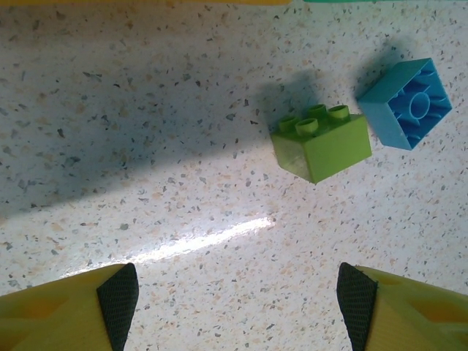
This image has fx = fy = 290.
Q: The green lego at pixel (316, 146) would end up on which side, left or right, if the picture were turned through 180°?
A: Left.
Q: If the blue lego at pixel (408, 102) and the green lego at pixel (316, 146) were both pushed rightward across the camera's view, which of the green lego at pixel (316, 146) or the blue lego at pixel (408, 102) would be in the lead?
A: The blue lego.
